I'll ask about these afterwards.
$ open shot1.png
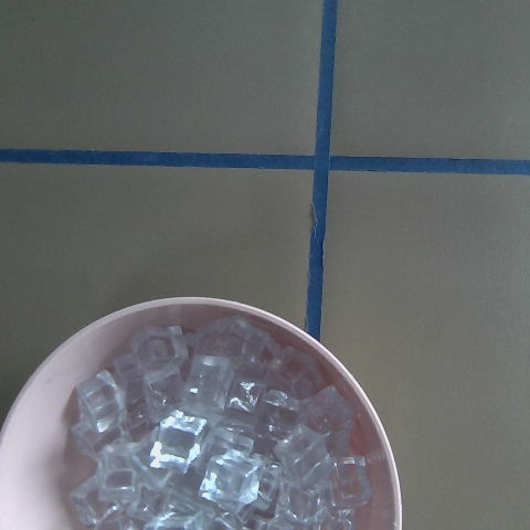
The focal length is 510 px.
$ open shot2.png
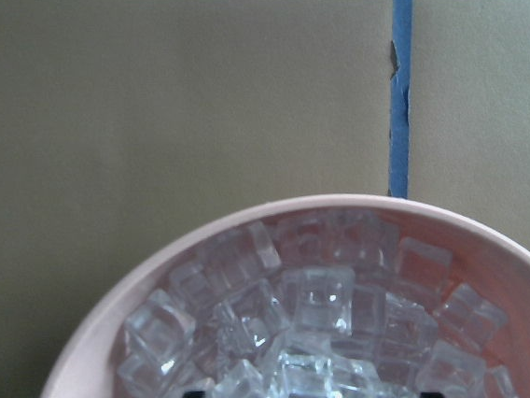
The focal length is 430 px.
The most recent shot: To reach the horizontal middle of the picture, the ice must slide left.
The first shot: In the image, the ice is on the left.
